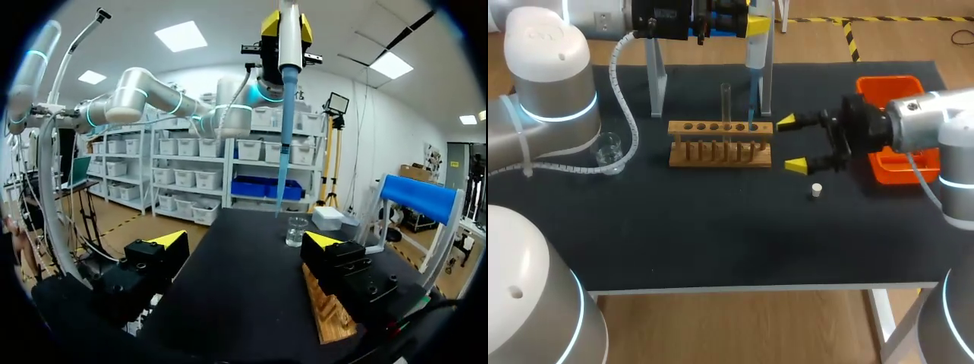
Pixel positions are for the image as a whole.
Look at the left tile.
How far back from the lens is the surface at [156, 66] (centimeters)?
215.5 cm
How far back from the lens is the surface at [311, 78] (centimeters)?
215.3 cm
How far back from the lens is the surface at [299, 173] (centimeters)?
238.1 cm
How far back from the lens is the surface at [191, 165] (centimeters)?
248.8 cm
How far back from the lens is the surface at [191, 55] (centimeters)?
194.4 cm
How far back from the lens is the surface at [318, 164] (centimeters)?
217.7 cm
